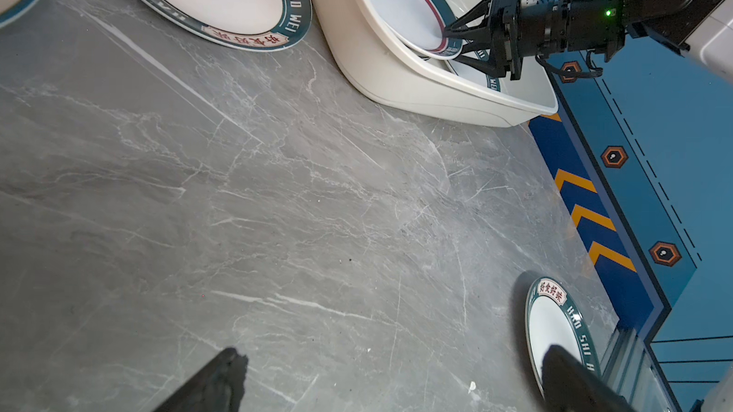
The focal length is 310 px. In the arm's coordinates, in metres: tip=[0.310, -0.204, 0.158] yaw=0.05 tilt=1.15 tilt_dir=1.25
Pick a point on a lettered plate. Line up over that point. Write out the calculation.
Lettered plate: pixel (554, 318)
Spot straight below the gripper: (241, 381)
Offset right in the image ≈ 0.410 m
Offset up in the image ≈ 0.076 m
Image right, in the arm's axes = (cos(yaw), sin(yaw)) = (cos(0.05), sin(0.05)) = (0.999, 0.050)
Image up, in the arm's axes = (-sin(yaw), cos(yaw)) = (-0.050, 0.999)
Move = offset right × image right + offset up × image up = 0.410 × (0.999, 0.050) + 0.076 × (-0.050, 0.999) = (0.406, 0.096) m
Target = tip + move = (0.310, -0.204) + (0.406, 0.096) = (0.716, -0.108) m
Length of the move = √(0.406² + 0.096²) = 0.417 m
Already lined up (within 0.02 m)? 0.417 ≥ 0.02, so no
